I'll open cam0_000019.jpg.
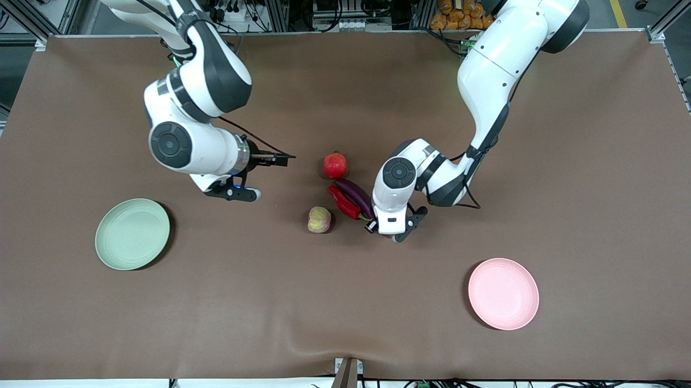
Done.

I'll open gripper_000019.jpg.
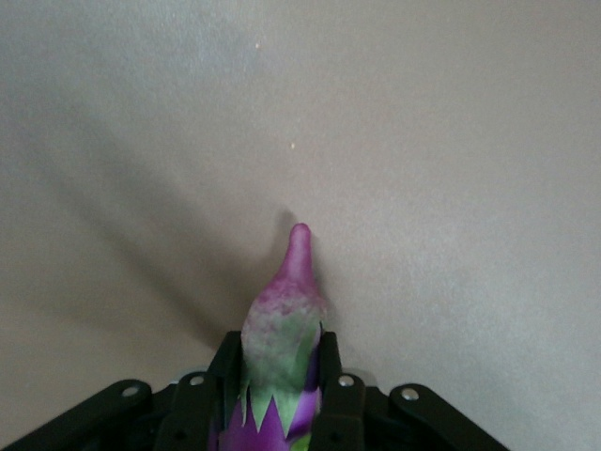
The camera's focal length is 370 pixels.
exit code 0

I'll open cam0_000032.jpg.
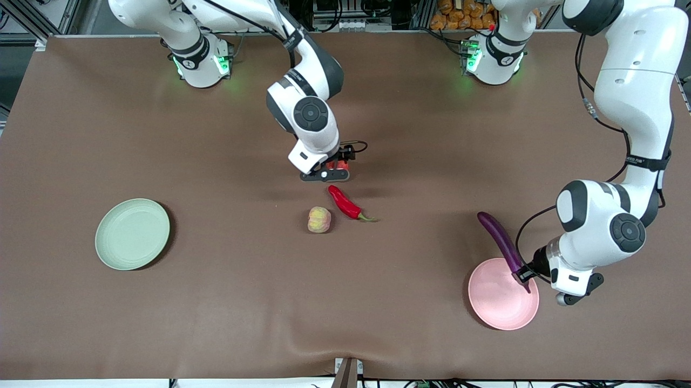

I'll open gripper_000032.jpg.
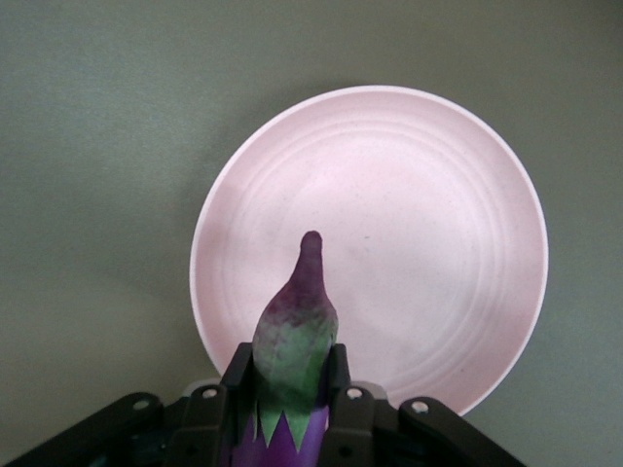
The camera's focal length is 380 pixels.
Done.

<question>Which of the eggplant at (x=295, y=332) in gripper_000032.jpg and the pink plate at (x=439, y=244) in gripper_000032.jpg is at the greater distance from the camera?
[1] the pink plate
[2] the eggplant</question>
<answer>1</answer>
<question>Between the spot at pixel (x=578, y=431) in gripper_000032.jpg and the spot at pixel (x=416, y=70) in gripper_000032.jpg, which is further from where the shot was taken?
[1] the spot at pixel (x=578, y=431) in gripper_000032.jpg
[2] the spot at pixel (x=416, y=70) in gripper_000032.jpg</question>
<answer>1</answer>
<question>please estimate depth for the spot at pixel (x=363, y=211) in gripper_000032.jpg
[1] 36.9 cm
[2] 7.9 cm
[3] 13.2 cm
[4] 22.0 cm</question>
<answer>4</answer>
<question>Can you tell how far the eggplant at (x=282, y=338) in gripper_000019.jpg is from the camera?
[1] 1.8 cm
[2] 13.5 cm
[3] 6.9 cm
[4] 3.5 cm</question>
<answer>2</answer>
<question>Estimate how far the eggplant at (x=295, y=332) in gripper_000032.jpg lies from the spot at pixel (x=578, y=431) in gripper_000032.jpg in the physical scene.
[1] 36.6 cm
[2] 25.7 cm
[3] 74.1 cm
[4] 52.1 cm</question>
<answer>2</answer>
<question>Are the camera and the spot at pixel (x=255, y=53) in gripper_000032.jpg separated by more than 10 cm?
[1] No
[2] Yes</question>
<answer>2</answer>
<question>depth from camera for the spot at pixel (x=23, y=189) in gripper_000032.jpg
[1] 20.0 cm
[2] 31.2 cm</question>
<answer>1</answer>
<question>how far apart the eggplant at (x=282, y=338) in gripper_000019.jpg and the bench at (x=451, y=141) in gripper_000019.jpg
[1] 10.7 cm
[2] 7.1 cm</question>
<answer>1</answer>
